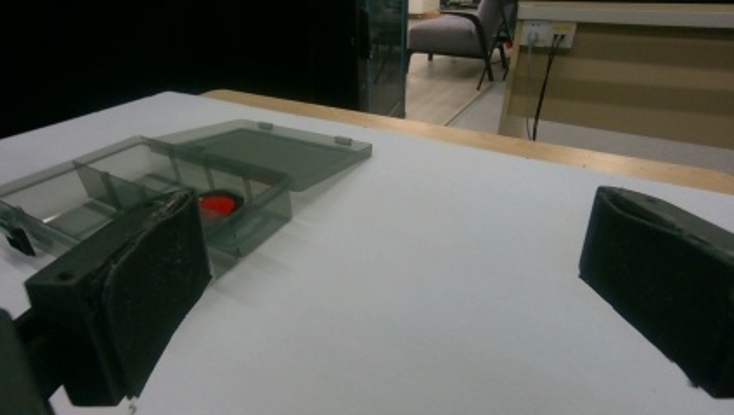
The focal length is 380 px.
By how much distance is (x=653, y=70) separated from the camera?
3.917 feet

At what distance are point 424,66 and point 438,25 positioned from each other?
980 millimetres

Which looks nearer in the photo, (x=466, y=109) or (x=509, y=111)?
(x=509, y=111)

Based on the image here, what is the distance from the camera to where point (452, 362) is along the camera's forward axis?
0.657 ft

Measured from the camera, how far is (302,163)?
1.335ft

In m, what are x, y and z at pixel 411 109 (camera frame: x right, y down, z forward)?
(0.319, -0.694, 2.682)

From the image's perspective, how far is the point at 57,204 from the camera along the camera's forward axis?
12.92 inches

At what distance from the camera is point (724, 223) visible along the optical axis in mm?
289

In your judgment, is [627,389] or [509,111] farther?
[509,111]

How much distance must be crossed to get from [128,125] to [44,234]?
32.6cm

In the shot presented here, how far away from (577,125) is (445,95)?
165.7cm

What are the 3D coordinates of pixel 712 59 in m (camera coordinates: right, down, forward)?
(1.021, -0.436, 1.106)

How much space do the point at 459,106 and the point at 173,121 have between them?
8.002 ft

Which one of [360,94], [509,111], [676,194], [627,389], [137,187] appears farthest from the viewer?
[360,94]

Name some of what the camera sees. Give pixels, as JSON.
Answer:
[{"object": "box", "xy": [156, 185]}]

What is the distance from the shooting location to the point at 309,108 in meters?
0.634

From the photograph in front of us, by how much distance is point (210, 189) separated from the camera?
359mm

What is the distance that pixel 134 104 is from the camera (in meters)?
0.622
